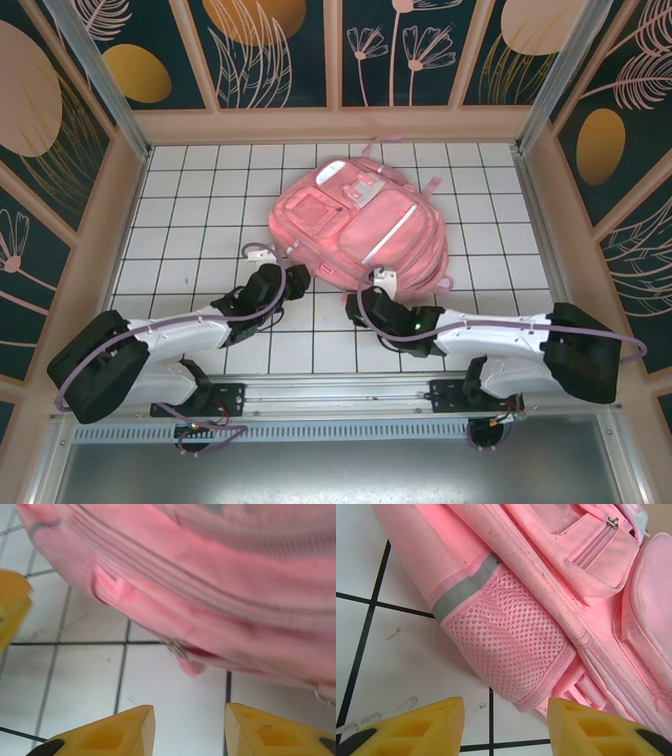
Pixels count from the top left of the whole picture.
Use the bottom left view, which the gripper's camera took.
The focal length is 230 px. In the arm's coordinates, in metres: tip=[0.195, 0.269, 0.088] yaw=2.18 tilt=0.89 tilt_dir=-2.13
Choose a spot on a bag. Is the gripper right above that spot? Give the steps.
Bag: pixel (231, 589)
Spot straight below the gripper: (237, 713)
Error right in the image ≈ 0.023 m, after correcting for the viewing angle (in raw pixels, the point is left of the landing spot)
Error up in the image ≈ 0.051 m
Image right, in the arm's axes = (cos(yaw), sin(yaw)) = (cos(2.18), sin(2.18)) = (-0.572, 0.820)
Image up, in the arm's axes = (-sin(yaw), cos(yaw)) = (-0.820, -0.572)
Move = error right × image right + error up × image up = 0.023 × (-0.572, 0.820) + 0.051 × (-0.820, -0.572) = (-0.055, -0.010) m
Target = tip + move = (0.195, 0.269) + (-0.055, -0.010) = (0.140, 0.259) m
Distance to move = √((-0.055)² + (-0.010)²) = 0.056 m
Lined up (within 0.02 m)? 0.056 ≥ 0.02, so no
